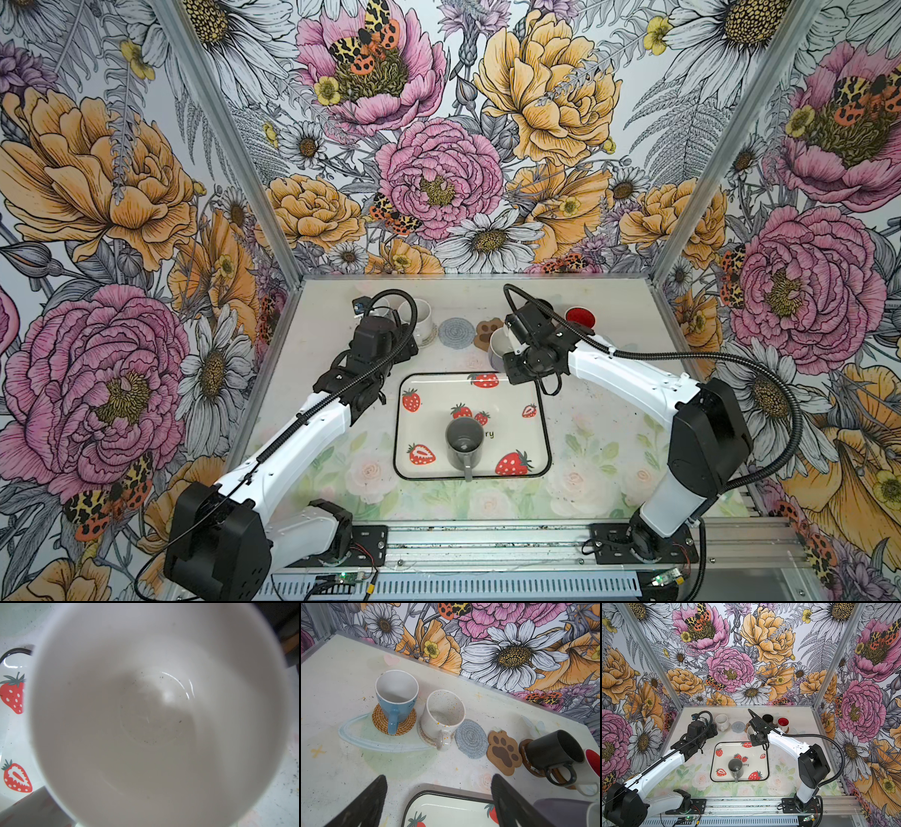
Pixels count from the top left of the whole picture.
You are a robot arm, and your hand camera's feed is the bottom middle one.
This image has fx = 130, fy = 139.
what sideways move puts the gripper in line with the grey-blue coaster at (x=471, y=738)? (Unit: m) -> 0.096 m right
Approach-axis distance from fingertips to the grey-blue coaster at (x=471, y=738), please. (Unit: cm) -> Around 22.8 cm
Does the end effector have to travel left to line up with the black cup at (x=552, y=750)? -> No
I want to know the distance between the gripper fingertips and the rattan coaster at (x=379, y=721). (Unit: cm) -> Around 26.1 cm
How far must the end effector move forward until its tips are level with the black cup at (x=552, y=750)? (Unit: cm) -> Around 18.2 cm
